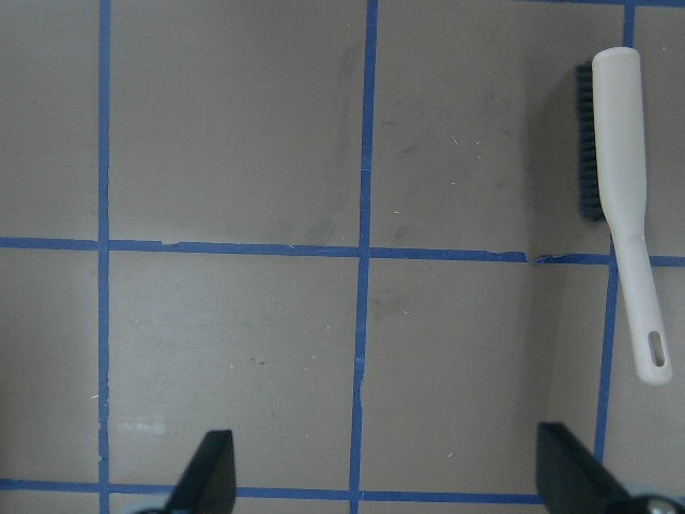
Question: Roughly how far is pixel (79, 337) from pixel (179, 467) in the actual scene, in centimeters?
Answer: About 15.7 centimeters

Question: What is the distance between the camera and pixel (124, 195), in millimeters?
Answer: About 459 millimeters

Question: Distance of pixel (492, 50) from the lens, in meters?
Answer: About 0.449 meters

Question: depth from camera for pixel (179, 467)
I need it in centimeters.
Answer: About 48.3 centimeters

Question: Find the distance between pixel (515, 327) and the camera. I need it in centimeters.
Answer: About 47.3 centimeters

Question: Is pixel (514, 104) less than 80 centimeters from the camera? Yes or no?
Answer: Yes

